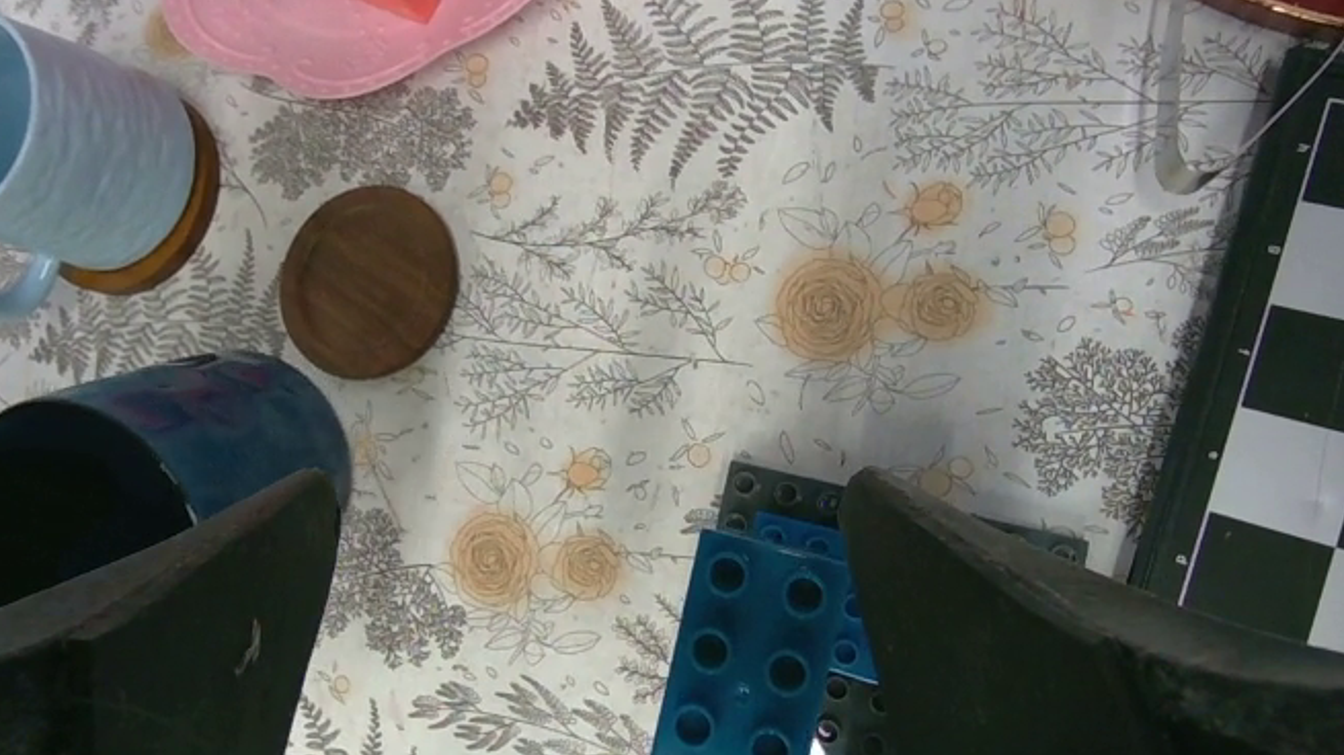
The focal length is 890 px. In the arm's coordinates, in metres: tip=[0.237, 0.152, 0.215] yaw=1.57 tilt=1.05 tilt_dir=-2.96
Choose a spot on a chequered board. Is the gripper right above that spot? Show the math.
Chequered board: at (1299, 534)
Going straight down, the gripper lands at: (752, 502)
Offset right in the image ≈ 0.174 m
Offset up in the image ≈ -0.012 m
Image right, in the arm's axes = (cos(yaw), sin(yaw)) = (cos(1.57), sin(1.57)) = (0.001, 1.000)
Image up, in the arm's axes = (-sin(yaw), cos(yaw)) = (-1.000, 0.001)
Move = offset right * image right + offset up * image up = 0.174 * (0.001, 1.000) + (-0.012) * (-1.000, 0.001) = (0.012, 0.174) m
New position = tip + move = (0.237, 0.152) + (0.012, 0.174) = (0.249, 0.326) m
Length of the move = sqrt(0.012^2 + 0.174^2) = 0.174 m
Lined up (within 0.02 m)? 0.174 >= 0.02, so no
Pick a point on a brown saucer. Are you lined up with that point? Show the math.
Brown saucer: at (370, 265)
Going straight down, the gripper lands at: (752, 502)
Offset right in the image ≈ -0.169 m
Offset up in the image ≈ 0.108 m
Image right, in the arm's axes = (cos(yaw), sin(yaw)) = (cos(1.57), sin(1.57)) = (0.001, 1.000)
Image up, in the arm's axes = (-sin(yaw), cos(yaw)) = (-1.000, 0.001)
Move = offset right * image right + offset up * image up = -0.169 * (0.001, 1.000) + 0.108 * (-1.000, 0.001) = (-0.108, -0.169) m
New position = tip + move = (0.237, 0.152) + (-0.108, -0.169) = (0.129, -0.017) m
Length of the move = sqrt((-0.108)^2 + (-0.169)^2) = 0.201 m
Lined up (within 0.02 m)? 0.201 >= 0.02, so no
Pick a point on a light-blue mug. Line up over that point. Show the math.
Light-blue mug: at (37, 138)
Going straight down, the gripper lands at: (752, 502)
Offset right in the image ≈ -0.268 m
Offset up in the image ≈ 0.145 m
Image right, in the arm's axes = (cos(yaw), sin(yaw)) = (cos(1.57), sin(1.57)) = (0.001, 1.000)
Image up, in the arm's axes = (-sin(yaw), cos(yaw)) = (-1.000, 0.001)
Move = offset right * image right + offset up * image up = -0.268 * (0.001, 1.000) + 0.145 * (-1.000, 0.001) = (-0.145, -0.268) m
New position = tip + move = (0.237, 0.152) + (-0.145, -0.268) = (0.092, -0.116) m
Length of the move = sqrt((-0.145)^2 + (-0.268)^2) = 0.305 m
Lined up to begin with (within 0.02 m)? 0.305 >= 0.02, so no
